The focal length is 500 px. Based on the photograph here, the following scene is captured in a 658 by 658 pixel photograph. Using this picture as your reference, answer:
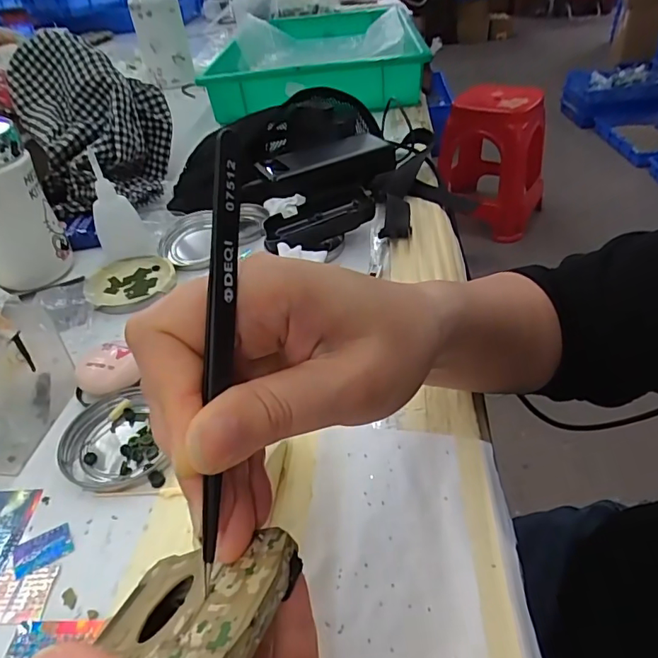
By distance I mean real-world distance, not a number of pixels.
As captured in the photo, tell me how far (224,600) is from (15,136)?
1.445 ft

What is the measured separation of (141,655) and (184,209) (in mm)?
469

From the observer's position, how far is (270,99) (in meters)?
0.814

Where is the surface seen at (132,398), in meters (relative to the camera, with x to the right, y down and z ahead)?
(-0.139, 0.050, 0.352)

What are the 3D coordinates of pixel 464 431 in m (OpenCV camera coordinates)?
(0.084, 0.064, 0.308)

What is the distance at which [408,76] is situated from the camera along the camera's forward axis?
762mm

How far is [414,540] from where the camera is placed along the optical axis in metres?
0.261

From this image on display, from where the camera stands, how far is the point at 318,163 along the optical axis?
54.8 centimetres

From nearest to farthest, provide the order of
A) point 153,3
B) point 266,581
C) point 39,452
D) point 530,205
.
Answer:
point 266,581
point 39,452
point 153,3
point 530,205

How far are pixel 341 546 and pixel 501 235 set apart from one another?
6.139 ft

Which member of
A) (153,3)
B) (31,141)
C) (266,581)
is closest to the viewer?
(266,581)

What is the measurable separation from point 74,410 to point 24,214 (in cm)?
20.8

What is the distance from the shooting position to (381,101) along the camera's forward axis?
2.589 ft

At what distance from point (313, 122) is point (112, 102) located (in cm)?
23.5

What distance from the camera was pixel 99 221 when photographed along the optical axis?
1.600ft

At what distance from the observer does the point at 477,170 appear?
7.177 feet

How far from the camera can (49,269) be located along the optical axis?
1.554 feet

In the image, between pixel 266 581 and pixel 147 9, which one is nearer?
pixel 266 581

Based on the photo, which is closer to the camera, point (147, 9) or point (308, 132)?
point (308, 132)

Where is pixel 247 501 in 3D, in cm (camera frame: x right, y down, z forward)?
(-2.6, 5.6, 16.1)

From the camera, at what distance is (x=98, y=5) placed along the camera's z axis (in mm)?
1703

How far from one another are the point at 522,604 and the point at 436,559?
0.142 ft
